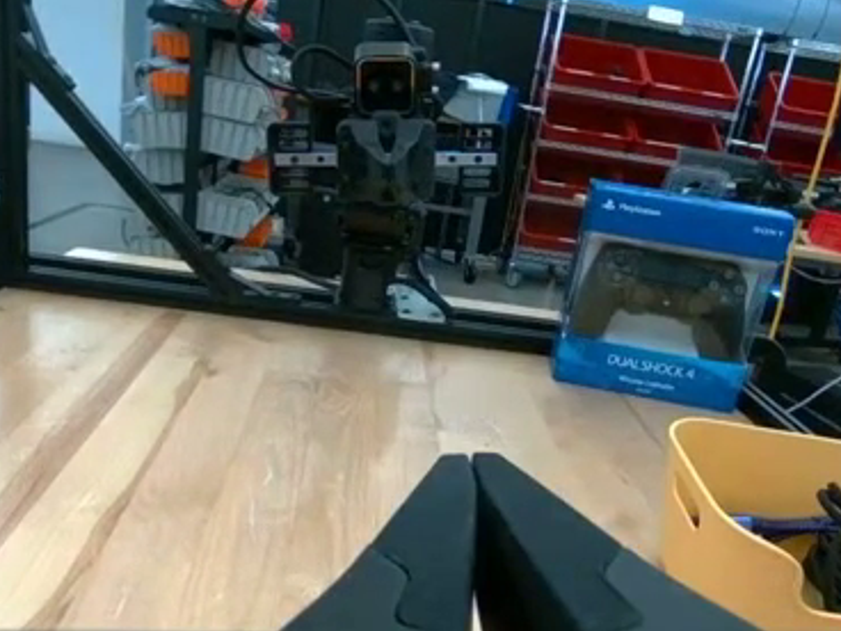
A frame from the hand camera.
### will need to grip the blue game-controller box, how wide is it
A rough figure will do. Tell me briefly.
Around 17 cm across.

